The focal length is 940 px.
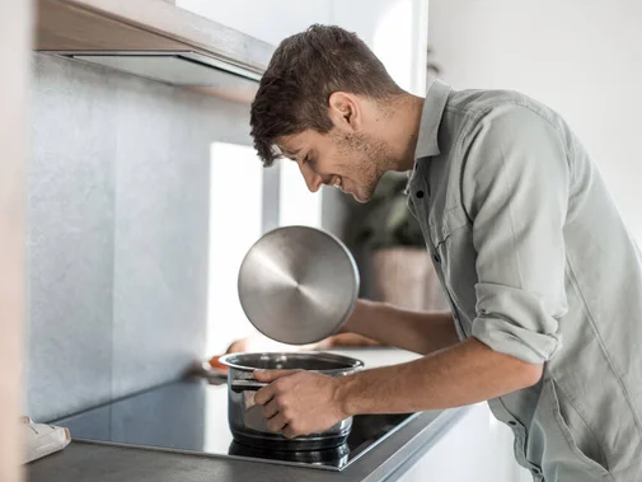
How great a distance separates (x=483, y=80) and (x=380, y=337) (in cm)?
175

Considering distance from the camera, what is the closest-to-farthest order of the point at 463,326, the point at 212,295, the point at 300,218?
the point at 463,326 → the point at 212,295 → the point at 300,218

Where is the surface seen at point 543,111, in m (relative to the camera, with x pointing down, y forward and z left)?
(-0.17, 1.21, -0.29)

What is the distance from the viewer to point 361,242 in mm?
3052

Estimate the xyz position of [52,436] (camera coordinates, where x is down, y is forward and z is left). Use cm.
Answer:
(29, 138, 39)

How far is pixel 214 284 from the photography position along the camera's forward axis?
2.23 meters

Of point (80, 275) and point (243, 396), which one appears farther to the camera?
point (80, 275)

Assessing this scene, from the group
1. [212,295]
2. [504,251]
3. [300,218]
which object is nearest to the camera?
[504,251]

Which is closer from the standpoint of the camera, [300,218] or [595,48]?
[300,218]

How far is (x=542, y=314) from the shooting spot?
1.14 meters

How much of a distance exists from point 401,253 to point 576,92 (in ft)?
2.82

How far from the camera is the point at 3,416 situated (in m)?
0.47

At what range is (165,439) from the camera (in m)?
1.52

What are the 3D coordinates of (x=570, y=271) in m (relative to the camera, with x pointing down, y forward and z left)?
(0.04, 1.26, -0.33)

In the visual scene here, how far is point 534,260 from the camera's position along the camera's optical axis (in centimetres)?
114

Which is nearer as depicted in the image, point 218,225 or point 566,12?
point 218,225

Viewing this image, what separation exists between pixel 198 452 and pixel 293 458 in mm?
142

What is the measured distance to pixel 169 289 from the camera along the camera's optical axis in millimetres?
2041

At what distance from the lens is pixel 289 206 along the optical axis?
2.59m

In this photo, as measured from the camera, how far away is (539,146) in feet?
3.83

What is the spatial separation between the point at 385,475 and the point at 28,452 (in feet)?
1.67

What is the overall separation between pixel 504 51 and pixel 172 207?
1.60 m

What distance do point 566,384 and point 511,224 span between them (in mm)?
271
